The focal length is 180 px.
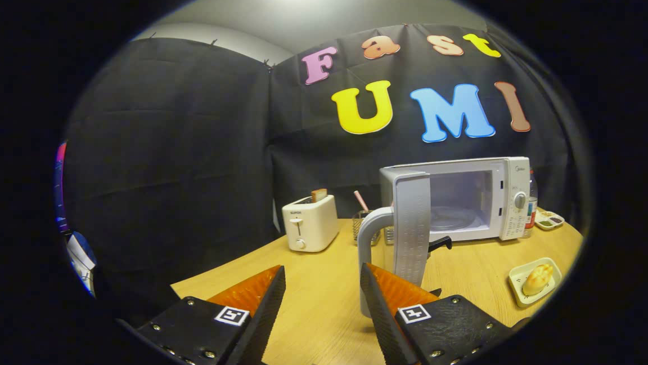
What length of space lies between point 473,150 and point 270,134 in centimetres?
106.1

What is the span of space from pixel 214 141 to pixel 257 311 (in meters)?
0.902

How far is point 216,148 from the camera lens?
76.8cm

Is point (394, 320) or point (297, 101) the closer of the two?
point (394, 320)

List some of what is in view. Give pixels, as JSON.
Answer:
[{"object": "dish", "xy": [516, 280]}]

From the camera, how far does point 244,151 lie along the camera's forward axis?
89.9cm

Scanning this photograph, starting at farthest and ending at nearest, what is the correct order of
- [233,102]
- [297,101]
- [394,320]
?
[297,101]
[233,102]
[394,320]

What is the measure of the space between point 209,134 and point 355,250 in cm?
84.5

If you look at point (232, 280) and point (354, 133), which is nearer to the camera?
point (232, 280)

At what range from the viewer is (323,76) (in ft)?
2.948

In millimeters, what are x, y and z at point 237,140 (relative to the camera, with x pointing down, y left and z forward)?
(-257, 446, 864)

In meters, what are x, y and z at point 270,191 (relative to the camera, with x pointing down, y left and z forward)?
(0.054, 0.305, 1.014)

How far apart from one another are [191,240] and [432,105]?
1252 mm

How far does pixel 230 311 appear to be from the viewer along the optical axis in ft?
0.192

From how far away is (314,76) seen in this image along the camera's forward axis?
0.925 metres

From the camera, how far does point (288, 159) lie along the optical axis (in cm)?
99.8

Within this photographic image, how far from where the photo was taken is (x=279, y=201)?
1.049 meters

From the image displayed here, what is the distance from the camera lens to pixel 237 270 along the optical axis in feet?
1.490
